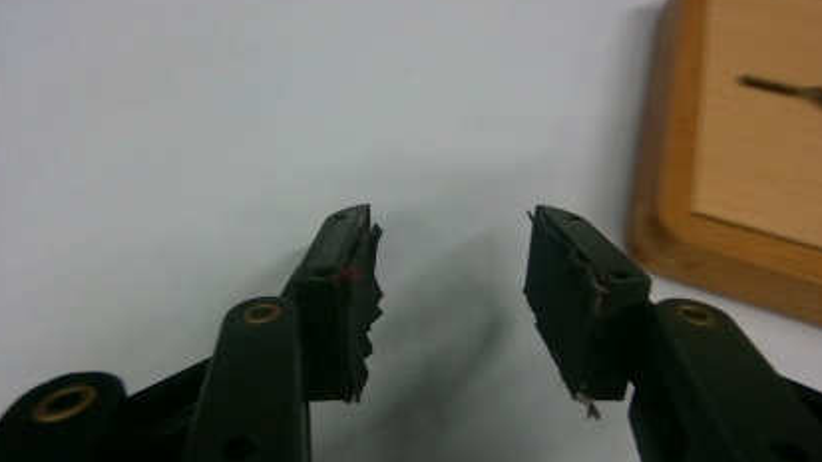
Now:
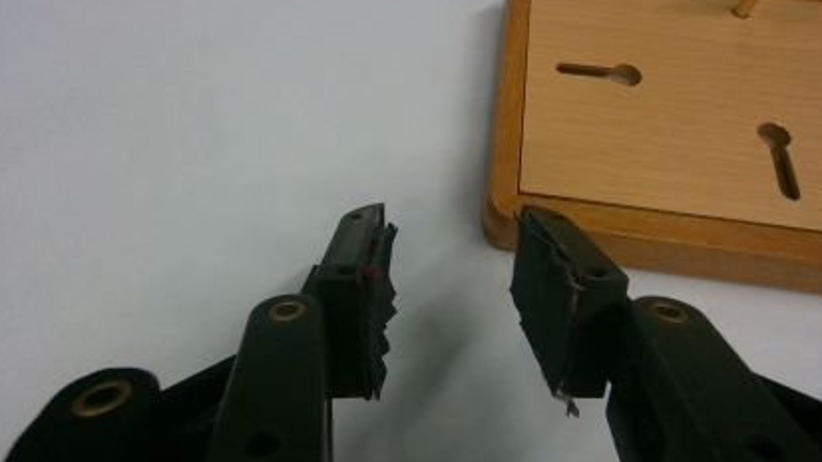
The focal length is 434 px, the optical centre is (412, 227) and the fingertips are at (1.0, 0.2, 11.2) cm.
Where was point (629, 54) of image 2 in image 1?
out of view
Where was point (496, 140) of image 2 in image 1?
[664, 150]
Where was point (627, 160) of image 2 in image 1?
[821, 195]
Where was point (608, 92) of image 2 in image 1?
[798, 115]
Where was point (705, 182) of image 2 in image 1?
out of view
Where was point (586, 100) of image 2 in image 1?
[772, 120]
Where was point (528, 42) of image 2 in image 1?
[704, 47]
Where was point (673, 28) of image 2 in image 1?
out of view
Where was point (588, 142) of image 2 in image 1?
[773, 168]
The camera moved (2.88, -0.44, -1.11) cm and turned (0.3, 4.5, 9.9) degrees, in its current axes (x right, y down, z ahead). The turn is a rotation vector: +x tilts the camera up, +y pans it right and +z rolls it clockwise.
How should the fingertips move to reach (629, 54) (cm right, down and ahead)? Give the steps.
Match in image 1: out of view, so can't triangulate
Estimated depth: about 14.8 cm
Right of the camera = (x - centre x) * depth / focal length = (629 - 412) * 14.8 / 434 = 7.4 cm
Down from the camera = (y - centre y) * depth / focal length = (54 - 227) * 14.8 / 434 = -5.9 cm
From the fingertips = (right, down, depth) - fingertips = (7.4, -5.9, 14.8) - (1.0, 0.2, 11.2) = (6.4, -6.1, 3.6) cm
Between the fingers? no
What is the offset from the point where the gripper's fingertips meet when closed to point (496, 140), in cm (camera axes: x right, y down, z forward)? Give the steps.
Match in image 1: (664, 150)
Lens distortion: small
Corrected for the turn = (664, 150) rotated by (-0.3, -4.5, -9.9) degrees = (604, 118)
Parallax in x = 604 - 496 = 108 px
Pixels from centre = 604 - 412 = 192 px
Depth = (focal length * move right - pixels from centre * move ahead) / parallax = (434 * 2.88 - 192 * (-1.11)) / 108 = (1249.92 - (-213.12)) / 108 = 1463.04 / 108 = 13.5 cm
Right of the camera = (x - centre x) * depth / focal length = (496 - 412) * 13.5 / 434 = 2.6 cm
Down from the camera = (y - centre y) * depth / focal length = (140 - 227) * 13.5 / 434 = -2.7 cm
From the fingertips = (right, down, depth) - fingertips = (2.6, -2.7, 13.5) - (1.0, 0.2, 11.2) = (1.6, -2.9, 2.3) cm
Between the fingers? no
